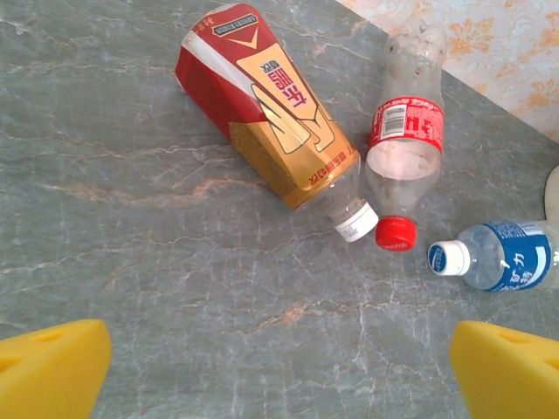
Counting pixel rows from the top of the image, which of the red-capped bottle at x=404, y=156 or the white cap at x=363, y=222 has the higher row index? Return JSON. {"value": "the white cap"}
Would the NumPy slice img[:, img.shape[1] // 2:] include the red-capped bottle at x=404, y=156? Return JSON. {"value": "yes"}
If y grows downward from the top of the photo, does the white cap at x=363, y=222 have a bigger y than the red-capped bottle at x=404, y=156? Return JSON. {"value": "yes"}
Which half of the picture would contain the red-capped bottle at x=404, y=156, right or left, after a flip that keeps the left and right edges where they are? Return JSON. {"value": "right"}
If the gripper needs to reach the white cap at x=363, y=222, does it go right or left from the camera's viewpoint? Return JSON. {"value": "right"}
